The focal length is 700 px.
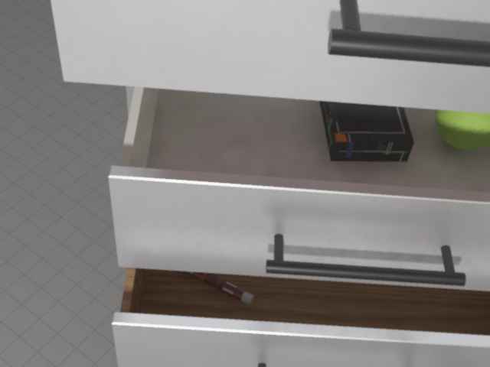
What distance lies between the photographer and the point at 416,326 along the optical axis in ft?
2.478

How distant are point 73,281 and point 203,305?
15.1cm

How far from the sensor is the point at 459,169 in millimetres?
720

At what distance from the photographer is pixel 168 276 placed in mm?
773

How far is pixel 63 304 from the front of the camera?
2.489 feet

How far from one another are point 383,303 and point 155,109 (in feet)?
1.079

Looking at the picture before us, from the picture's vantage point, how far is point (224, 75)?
34.9 cm

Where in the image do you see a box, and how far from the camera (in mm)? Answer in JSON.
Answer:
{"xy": [366, 132], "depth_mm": 701}

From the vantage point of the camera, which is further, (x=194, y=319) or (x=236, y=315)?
(x=236, y=315)

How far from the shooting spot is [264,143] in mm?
723

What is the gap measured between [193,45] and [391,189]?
0.251m

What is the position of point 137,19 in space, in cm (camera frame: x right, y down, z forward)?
(-5.0, -7.7, 32.5)

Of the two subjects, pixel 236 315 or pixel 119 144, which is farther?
pixel 119 144

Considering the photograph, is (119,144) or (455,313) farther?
(119,144)

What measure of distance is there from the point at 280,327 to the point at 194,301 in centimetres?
17.2

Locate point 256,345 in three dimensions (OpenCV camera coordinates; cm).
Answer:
(1.0, 14.4, 61.9)

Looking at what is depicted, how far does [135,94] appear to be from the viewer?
2.014 feet

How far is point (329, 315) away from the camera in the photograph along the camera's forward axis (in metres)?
0.756
